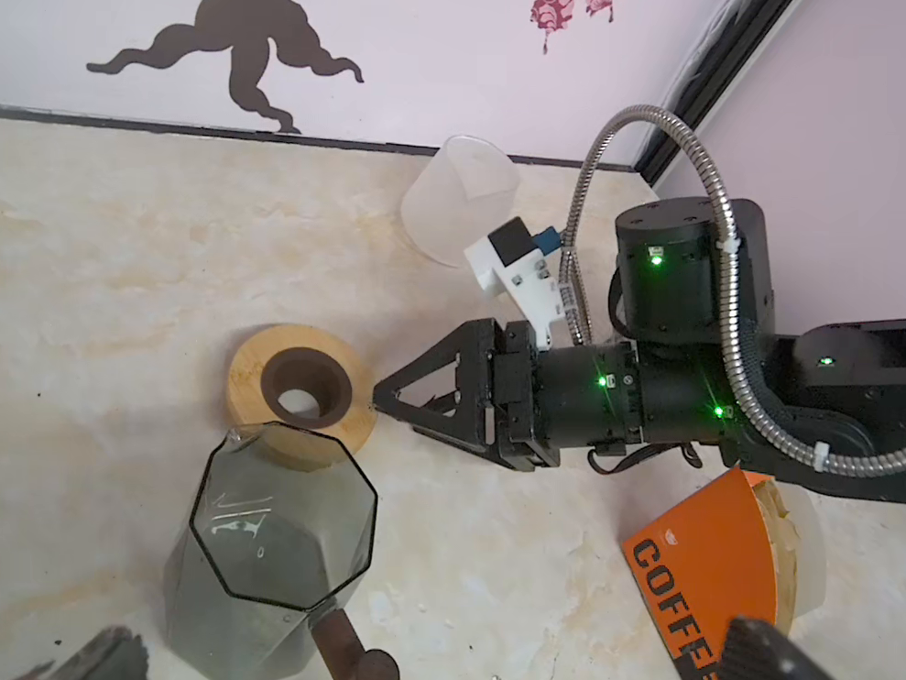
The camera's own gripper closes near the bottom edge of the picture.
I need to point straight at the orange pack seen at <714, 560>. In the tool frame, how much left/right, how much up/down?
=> right 18.5 centimetres and down 21.8 centimetres
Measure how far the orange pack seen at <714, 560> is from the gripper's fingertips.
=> ~36.0 centimetres
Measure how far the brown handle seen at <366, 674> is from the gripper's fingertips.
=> ~17.5 centimetres
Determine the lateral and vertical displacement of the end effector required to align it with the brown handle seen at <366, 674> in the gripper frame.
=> left 2.3 centimetres and down 14.3 centimetres
